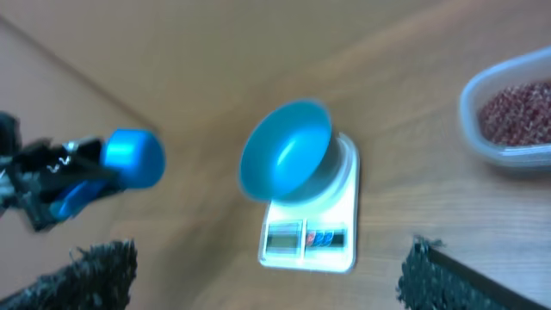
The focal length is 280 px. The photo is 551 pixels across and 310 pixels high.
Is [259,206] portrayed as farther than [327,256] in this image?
Yes

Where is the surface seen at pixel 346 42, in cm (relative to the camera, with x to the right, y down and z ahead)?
(16.3, -24.7, 62.0)

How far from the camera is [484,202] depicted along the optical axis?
305 millimetres

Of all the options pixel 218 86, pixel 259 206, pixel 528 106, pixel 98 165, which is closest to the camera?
pixel 528 106

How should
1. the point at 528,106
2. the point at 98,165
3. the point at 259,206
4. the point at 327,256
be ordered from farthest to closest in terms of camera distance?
1. the point at 259,206
2. the point at 327,256
3. the point at 98,165
4. the point at 528,106

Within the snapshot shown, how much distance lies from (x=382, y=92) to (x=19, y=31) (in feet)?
3.276

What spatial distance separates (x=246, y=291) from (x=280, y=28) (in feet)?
1.756

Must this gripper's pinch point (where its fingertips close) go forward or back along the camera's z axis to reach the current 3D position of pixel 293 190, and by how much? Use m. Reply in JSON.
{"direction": "forward", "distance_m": 0.258}

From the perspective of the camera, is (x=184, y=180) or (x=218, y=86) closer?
(x=184, y=180)

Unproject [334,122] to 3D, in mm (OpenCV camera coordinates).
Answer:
(113, -57, 516)

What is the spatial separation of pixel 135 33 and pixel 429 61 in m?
0.683

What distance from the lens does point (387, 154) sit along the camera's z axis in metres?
0.413

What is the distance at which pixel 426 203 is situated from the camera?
342 millimetres

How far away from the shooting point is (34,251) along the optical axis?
795 millimetres

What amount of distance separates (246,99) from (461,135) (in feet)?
1.780

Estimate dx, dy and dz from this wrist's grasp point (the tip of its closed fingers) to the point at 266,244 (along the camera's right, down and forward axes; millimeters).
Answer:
(-11, 111, 352)

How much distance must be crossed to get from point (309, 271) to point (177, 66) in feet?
2.152

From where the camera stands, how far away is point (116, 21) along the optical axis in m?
0.695

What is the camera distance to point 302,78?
65.9 cm

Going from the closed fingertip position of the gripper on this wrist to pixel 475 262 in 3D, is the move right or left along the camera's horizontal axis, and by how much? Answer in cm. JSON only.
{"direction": "right", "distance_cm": 20.8}

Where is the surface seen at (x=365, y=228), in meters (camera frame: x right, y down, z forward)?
(0.124, 0.101, 0.376)

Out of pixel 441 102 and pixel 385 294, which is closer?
pixel 385 294

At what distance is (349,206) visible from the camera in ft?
1.271

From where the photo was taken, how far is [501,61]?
0.376 meters

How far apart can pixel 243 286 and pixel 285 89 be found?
1.446 ft

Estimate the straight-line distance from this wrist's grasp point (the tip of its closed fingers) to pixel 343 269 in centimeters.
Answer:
29.6

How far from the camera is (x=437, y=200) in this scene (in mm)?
337
